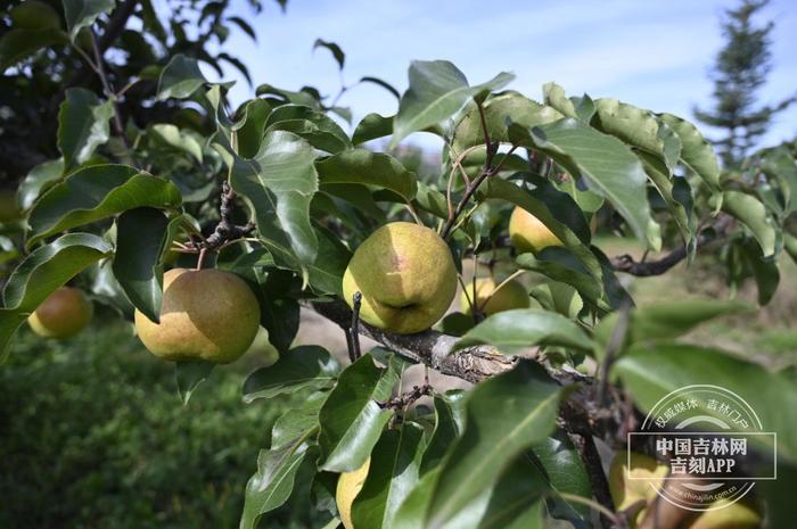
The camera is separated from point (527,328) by 34.9cm.
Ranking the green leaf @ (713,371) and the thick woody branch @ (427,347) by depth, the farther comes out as the thick woody branch.
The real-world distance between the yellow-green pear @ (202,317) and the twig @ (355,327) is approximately 9.0cm.
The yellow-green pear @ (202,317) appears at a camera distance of 48.2cm.
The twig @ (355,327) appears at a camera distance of 46.1cm.
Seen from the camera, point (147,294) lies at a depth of 43.8cm.
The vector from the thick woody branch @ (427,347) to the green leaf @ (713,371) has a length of 19.2cm.
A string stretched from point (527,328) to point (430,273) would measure 11.7cm.
